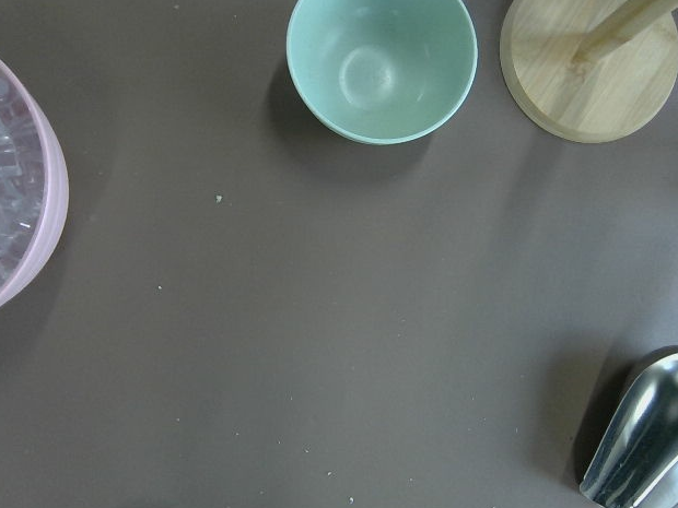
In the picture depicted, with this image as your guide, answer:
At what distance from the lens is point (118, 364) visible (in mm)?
388

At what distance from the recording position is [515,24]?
1.333 feet

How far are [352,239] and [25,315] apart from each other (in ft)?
0.844

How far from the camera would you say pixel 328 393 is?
398 mm

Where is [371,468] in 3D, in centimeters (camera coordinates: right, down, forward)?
(2.5, 16.8, 39.8)

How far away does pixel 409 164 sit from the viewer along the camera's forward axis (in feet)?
1.340

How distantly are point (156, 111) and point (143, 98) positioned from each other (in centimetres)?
1.5

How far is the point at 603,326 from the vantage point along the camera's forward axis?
1.358 feet

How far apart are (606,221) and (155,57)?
388 mm

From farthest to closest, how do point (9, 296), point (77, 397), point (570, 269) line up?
point (570, 269) > point (77, 397) > point (9, 296)

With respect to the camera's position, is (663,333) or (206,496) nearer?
(206,496)

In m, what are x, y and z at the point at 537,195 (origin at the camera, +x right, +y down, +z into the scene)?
(0.163, -0.048, 0.415)

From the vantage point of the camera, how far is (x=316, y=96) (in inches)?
14.61

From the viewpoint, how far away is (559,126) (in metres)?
0.408

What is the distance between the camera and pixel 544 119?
0.410 meters

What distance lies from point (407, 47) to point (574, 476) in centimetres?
36.8

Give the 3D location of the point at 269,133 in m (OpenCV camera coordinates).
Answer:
(-0.055, -0.096, 0.402)

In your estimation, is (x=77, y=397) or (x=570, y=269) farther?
(x=570, y=269)

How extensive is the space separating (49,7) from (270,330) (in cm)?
30.9

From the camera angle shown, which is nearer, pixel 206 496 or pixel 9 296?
pixel 9 296

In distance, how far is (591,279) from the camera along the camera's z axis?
41.5cm

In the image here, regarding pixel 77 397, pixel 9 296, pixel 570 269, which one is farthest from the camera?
pixel 570 269

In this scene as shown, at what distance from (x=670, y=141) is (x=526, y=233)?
0.149 m
